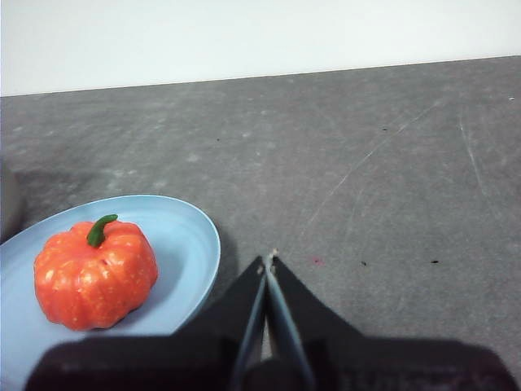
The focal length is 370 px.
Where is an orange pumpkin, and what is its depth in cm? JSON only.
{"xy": [94, 273], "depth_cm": 23.4}
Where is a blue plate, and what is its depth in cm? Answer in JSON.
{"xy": [191, 236], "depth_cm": 32.8}
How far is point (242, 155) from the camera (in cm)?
46.4
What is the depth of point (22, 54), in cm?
76.2
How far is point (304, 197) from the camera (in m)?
0.374
